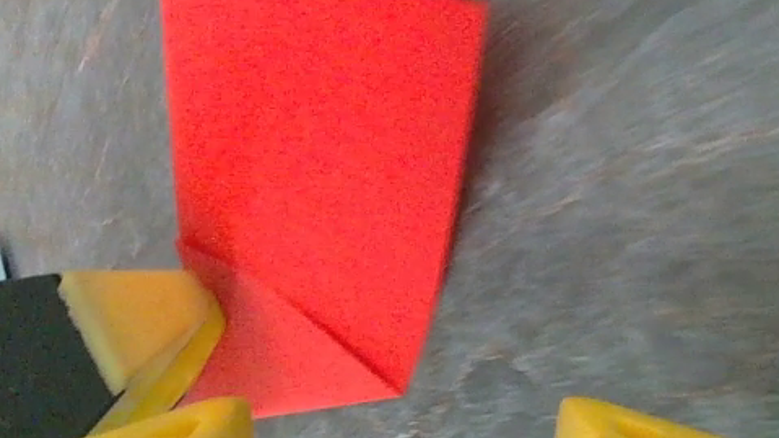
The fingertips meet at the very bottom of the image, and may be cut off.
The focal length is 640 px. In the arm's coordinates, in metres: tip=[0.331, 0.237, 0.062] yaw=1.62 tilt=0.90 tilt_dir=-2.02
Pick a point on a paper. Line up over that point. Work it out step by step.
Paper: pixel (317, 145)
Going straight down, the gripper lands at: (576, 358)
Offset right in the picture ≈ -0.063 m
Offset up in the picture ≈ 0.041 m
Picture right, in the arm's axes = (cos(yaw), sin(yaw)) = (cos(1.62), sin(1.62)) = (-0.049, 0.999)
Picture up, in the arm's axes = (-sin(yaw), cos(yaw)) = (-0.999, -0.049)
Move = offset right × picture right + offset up × picture up = -0.063 × (-0.049, 0.999) + 0.041 × (-0.999, -0.049) = (-0.038, -0.065) m
New position = tip + move = (0.331, 0.237) + (-0.038, -0.065) = (0.293, 0.172) m
Length of the move = √((-0.038)² + (-0.065)²) = 0.075 m
Lined up to begin with (within 0.02 m)? 0.075 ≥ 0.02, so no
